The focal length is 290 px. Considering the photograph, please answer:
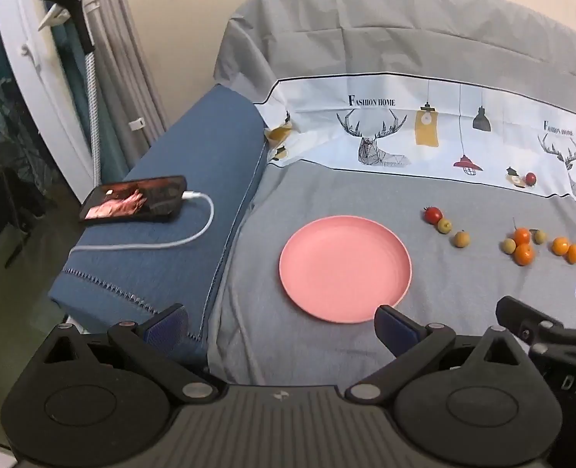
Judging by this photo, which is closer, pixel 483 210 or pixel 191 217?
pixel 191 217

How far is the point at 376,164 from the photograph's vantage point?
0.611 m

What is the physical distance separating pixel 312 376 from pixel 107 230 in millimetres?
291

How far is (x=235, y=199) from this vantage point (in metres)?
0.470

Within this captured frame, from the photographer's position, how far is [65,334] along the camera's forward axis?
72 mm

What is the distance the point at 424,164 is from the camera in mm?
591

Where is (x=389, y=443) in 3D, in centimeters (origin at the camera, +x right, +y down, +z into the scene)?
(2.0, 4.0, 4.2)

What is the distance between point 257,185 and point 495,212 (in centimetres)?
49.6

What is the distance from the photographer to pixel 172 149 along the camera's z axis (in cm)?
42.2

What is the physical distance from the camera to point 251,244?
1.440ft

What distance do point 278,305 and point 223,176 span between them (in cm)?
21.6

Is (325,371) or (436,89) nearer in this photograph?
(325,371)

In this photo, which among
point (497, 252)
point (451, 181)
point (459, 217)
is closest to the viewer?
point (497, 252)

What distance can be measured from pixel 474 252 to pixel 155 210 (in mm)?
476

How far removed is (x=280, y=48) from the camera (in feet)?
1.976

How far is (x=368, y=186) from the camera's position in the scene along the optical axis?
0.555 m

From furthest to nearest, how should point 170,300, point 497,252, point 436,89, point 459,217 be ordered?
point 436,89
point 459,217
point 497,252
point 170,300

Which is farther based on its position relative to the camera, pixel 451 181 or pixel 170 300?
pixel 451 181

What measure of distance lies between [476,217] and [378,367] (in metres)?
0.354

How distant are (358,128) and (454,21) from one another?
1.379ft

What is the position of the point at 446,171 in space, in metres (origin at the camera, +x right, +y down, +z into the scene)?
(0.358, -0.142, 0.565)

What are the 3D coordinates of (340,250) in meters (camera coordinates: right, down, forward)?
(0.081, 0.026, 0.433)

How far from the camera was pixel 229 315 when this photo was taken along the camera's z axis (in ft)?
1.161
